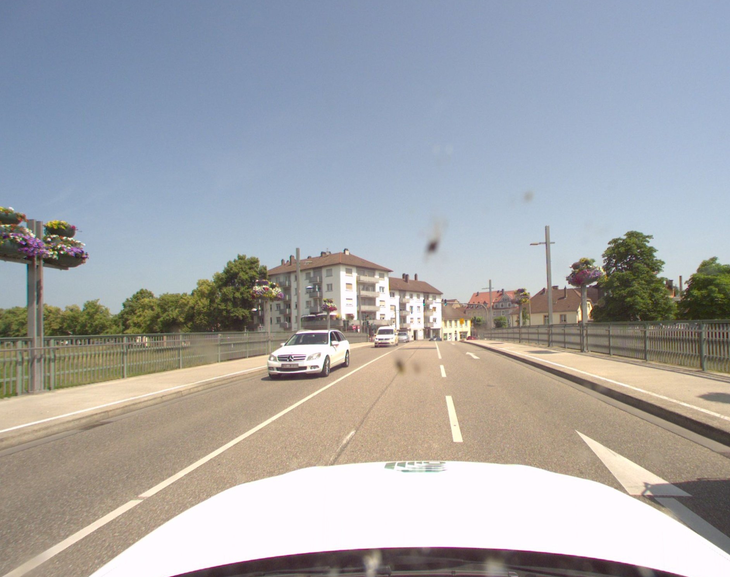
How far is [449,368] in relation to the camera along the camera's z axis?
12.3 m

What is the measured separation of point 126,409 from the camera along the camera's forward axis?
7693 mm

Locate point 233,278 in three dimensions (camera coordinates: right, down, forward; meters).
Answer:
(-25.24, -1.67, 78.12)

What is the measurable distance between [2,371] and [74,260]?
289 cm

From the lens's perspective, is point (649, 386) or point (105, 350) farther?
point (105, 350)

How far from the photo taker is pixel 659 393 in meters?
6.13

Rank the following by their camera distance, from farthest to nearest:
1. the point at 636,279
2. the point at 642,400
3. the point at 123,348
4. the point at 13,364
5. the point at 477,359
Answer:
1. the point at 636,279
2. the point at 477,359
3. the point at 123,348
4. the point at 13,364
5. the point at 642,400

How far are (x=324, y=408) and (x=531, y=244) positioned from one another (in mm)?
18460

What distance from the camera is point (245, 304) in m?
82.1

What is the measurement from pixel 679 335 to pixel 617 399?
189 inches

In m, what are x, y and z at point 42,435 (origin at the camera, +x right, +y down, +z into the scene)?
(-4.83, 2.23, 6.18)

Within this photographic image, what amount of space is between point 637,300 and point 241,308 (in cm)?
6700

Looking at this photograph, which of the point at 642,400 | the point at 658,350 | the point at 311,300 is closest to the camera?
the point at 642,400

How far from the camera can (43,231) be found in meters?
10.3

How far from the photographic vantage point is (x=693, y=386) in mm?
6532

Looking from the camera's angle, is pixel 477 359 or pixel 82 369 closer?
pixel 82 369

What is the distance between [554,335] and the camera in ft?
65.0

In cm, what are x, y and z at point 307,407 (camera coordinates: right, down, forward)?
(-104, 219, 697)

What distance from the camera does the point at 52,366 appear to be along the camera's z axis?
32.7 feet

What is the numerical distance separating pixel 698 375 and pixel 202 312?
265 feet

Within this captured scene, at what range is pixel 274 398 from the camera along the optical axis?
8157 millimetres

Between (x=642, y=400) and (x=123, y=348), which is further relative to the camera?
(x=123, y=348)

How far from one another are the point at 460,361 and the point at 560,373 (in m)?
5.02
